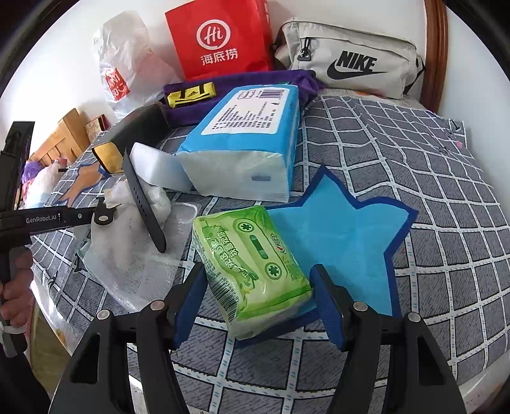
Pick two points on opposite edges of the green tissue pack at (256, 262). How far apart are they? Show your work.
Physical span ≈ 5.0 cm
Edge pixels: (208, 284), (288, 249)
Span in the image = √((288 − 208)² + (284 − 249)²) = 87 px
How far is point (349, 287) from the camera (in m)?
0.110
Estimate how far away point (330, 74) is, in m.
0.324
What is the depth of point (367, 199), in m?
0.149
